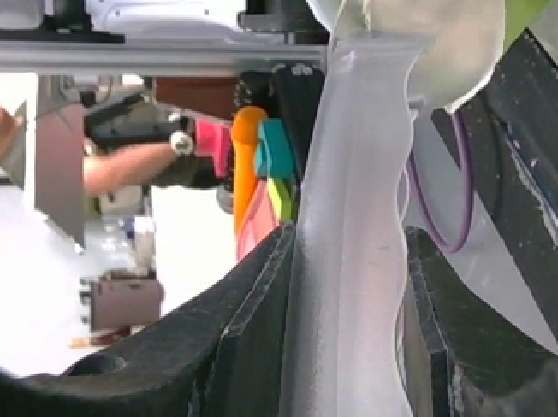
Out of point (485, 315) and point (197, 414), which is closer in?
[A] point (485, 315)
[B] point (197, 414)

[B] point (197, 414)

Measured from the camera, is point (557, 94) farther than point (312, 281)?
[A] Yes
[B] No

[A] Yes

Camera distance of point (156, 303)?
[A] 280.0 cm
[B] 564.5 cm
[C] 397.5 cm
[D] 197.2 cm

[A] 280.0 cm

Is it point (332, 231) or point (4, 241) that's closer to the camera?
[A] point (4, 241)
[B] point (332, 231)

[B] point (332, 231)

how far between point (485, 315) and point (197, 414)
[A] 20.4 cm
[B] 4.3 cm
[C] 9.4 cm

[B] 4.3 cm

distance point (557, 94) and point (332, 231)
[A] 14.4 cm
[B] 29.0 cm

[B] 29.0 cm

